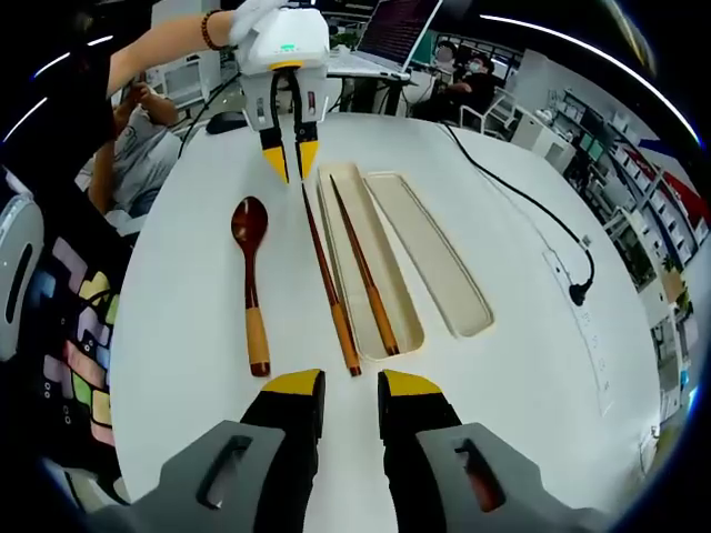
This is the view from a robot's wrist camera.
(1) Let me know the depth of the spot at x=198, y=302. Give it in centimetres.
Solution: 17.4 cm
(2) I'd like the distance from the camera to the spot at x=307, y=104. Give it in centimetres.
Solution: 18.9 cm
(3) The spot at x=310, y=275: less than 39 cm from camera?
Solution: Yes
(4) For this image, determine the depth of the spot at x=338, y=442. Give it in centimetres.
Solution: 13.0 cm
(5) Estimate the distance from the camera to the spot at x=531, y=192. Give it in centimetres.
Solution: 39.7 cm
